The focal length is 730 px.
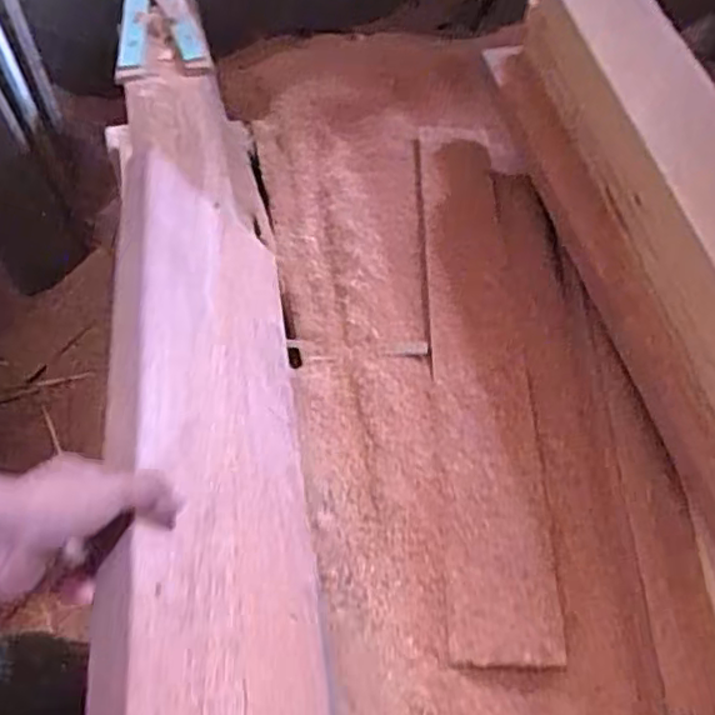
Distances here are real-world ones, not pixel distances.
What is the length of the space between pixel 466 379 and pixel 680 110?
1.524 ft

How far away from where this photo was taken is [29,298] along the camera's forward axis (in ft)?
5.128

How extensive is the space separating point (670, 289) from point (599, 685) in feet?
1.453

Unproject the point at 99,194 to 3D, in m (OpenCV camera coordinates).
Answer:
(-0.548, -0.346, 1.547)

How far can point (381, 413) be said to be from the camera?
0.841 m

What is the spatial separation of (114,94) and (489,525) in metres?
1.393

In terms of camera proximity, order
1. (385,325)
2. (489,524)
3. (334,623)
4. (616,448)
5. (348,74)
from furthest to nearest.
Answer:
(348,74) > (385,325) > (616,448) > (489,524) > (334,623)

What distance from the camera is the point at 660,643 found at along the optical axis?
704 millimetres

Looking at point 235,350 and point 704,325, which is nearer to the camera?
point 235,350

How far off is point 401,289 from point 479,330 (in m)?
0.127

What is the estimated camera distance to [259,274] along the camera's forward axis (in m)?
0.838

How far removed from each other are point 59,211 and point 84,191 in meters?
0.067

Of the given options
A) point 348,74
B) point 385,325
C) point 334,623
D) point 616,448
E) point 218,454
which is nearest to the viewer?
point 218,454

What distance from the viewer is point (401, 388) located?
86.3cm

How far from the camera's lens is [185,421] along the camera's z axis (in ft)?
1.894

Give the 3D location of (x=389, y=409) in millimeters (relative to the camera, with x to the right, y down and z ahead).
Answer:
(37, 60, 845)

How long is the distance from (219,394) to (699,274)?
556 millimetres

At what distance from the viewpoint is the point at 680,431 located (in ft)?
2.702

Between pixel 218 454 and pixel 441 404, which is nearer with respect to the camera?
pixel 218 454

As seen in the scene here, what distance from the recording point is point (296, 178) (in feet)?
3.858

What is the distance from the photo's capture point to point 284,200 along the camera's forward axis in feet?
3.723

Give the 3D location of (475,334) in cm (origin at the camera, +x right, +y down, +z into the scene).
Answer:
(15.0, -2.9, 92.5)

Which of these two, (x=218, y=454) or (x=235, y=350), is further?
(x=235, y=350)
